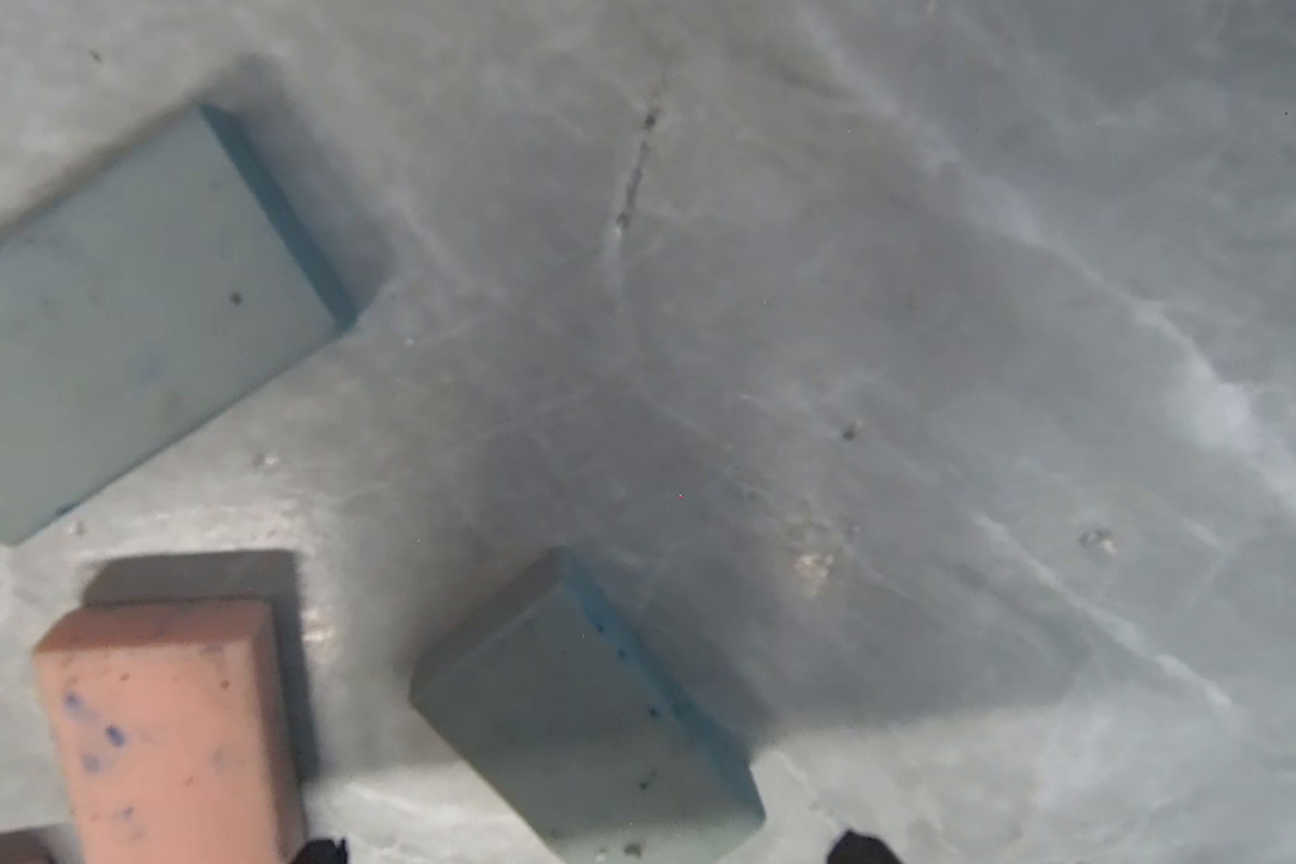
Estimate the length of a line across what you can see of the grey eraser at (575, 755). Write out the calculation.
Real span: about 2.6 cm
Opposite edges: (514, 809), (669, 674)
Span in pixels = sqrt((669 - 514)^2 + (809 - 674)^2) = 206 px
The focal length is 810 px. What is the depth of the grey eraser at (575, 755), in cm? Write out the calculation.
Distance from the camera = focal length * real span / span in pixels = 810 * 2.6 / 206 = 10.2 cm
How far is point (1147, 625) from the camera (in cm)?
11.6
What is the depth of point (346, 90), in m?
0.087
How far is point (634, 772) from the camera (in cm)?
10.5
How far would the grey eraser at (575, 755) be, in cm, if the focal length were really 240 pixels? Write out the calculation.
Distance from the camera = focal length * real span / span in pixels = 240 * 2.6 / 206 = 3.0 cm
